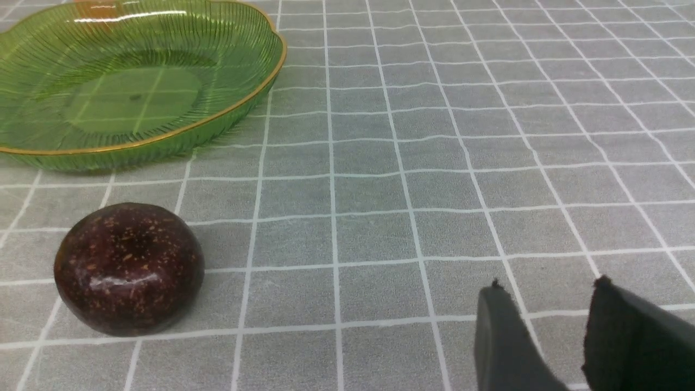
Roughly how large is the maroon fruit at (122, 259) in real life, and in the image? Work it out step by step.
Physical size ≈ 6.5 cm
Edges: (90, 213), (167, 323)
Size in the image = √((167 - 90)² + (323 - 213)²) = 134 px
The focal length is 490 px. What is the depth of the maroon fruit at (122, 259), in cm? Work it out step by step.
Depth = focal length · physical size / size in the image = 490 · 6.5 / 134 = 23.8 cm
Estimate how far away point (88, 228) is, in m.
0.233
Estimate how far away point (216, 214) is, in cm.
31.7
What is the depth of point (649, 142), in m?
0.377
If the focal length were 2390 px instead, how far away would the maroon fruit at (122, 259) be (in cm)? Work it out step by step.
Depth = focal length · physical size / size in the image = 2390 · 6.5 / 134 = 115.9 cm
